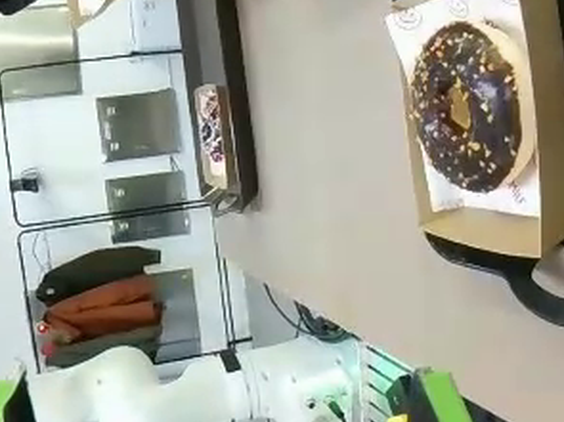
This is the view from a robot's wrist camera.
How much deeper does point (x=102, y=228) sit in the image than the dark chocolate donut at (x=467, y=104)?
410.0 centimetres
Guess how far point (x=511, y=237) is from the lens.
34.9 centimetres
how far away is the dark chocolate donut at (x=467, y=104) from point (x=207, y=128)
65.7 centimetres
